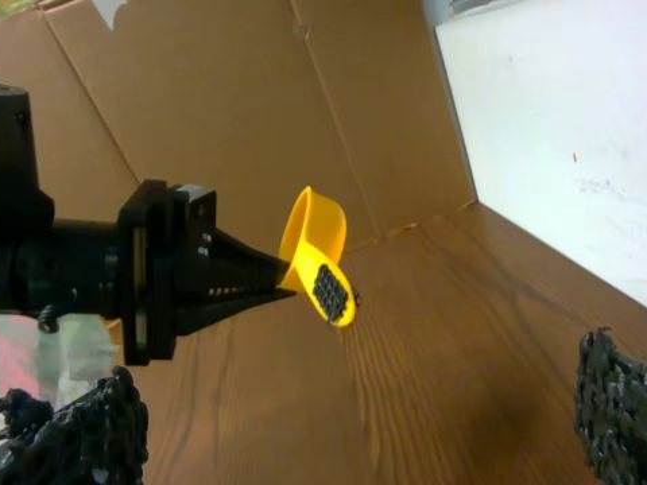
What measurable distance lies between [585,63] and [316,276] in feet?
1.35

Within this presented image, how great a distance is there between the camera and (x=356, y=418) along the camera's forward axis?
504mm

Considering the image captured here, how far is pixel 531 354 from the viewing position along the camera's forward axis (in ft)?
1.60

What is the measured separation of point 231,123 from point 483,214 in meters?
0.50

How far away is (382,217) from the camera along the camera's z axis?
34.73 inches

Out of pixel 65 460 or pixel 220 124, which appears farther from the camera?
pixel 220 124

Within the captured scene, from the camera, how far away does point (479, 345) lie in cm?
53.1

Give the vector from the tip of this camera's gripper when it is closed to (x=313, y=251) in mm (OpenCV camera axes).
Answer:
(-9, -30, 120)

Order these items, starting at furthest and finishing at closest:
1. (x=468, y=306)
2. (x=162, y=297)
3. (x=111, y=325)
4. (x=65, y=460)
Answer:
(x=111, y=325) > (x=468, y=306) > (x=162, y=297) > (x=65, y=460)

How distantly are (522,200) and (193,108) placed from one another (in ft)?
1.92

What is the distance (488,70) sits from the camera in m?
0.64

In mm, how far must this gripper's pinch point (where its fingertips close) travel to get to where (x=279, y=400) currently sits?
522

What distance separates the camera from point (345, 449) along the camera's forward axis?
470 millimetres

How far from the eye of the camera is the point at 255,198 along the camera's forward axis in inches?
33.52

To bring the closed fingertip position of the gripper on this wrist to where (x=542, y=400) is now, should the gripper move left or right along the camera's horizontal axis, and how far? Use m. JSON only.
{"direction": "right", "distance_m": 0.217}

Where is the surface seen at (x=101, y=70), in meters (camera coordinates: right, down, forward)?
(-0.377, -0.293, 0.755)

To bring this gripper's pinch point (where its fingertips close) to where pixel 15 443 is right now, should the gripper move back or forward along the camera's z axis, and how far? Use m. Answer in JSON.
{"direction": "back", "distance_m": 0.027}

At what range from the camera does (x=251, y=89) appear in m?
0.78

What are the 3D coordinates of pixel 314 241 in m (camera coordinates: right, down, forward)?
(-0.004, 0.000, 0.242)

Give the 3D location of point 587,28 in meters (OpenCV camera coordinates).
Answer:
(0.259, -0.210, 0.413)

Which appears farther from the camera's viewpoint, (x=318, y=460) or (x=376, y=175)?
(x=376, y=175)

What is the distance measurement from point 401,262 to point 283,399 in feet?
1.09

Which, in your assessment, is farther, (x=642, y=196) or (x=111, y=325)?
(x=111, y=325)

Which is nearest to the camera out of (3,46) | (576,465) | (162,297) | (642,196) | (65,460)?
(65,460)

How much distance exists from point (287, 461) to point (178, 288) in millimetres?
323

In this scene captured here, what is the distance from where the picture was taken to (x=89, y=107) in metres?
0.77

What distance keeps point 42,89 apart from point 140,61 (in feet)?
0.57
